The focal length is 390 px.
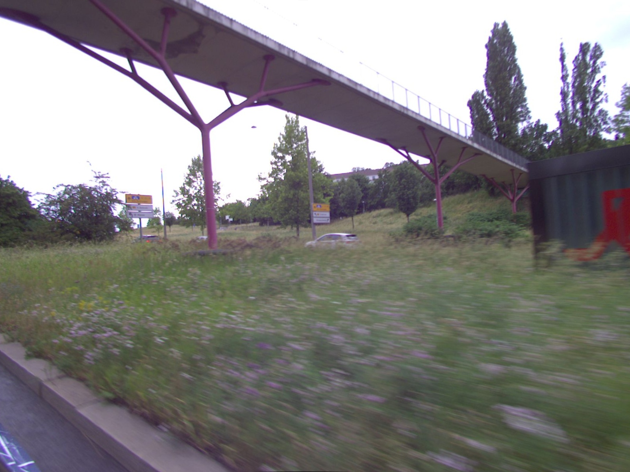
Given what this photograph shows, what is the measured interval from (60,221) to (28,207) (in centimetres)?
217

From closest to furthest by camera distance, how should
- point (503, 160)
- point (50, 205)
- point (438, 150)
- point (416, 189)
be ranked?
point (50, 205)
point (438, 150)
point (503, 160)
point (416, 189)

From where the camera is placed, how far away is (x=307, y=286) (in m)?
6.26

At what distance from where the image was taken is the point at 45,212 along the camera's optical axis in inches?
1039

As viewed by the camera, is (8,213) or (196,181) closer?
(8,213)

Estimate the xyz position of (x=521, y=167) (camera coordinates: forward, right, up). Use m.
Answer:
(39.38, 20.46, 6.61)

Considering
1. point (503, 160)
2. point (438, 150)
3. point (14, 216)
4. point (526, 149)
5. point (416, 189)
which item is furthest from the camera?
point (526, 149)

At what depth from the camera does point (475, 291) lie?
4.79 metres

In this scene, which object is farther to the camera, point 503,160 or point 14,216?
point 503,160

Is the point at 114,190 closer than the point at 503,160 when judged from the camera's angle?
Yes

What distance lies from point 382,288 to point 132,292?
5.11 meters

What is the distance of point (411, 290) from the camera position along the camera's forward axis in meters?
5.31

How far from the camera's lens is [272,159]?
3959 cm

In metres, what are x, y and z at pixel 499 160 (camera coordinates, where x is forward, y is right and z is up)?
(34.25, 15.96, 6.33)

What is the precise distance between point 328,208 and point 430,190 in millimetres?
34027

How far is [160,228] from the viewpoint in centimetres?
6560

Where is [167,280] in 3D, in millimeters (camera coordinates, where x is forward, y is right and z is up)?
(8004, -3036, -889)

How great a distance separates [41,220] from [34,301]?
68.4 feet

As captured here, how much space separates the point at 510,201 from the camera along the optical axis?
50896 millimetres

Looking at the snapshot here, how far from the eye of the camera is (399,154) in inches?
1061

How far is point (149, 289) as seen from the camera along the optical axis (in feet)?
24.4

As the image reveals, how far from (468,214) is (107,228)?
1570 inches

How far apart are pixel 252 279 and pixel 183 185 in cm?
4963
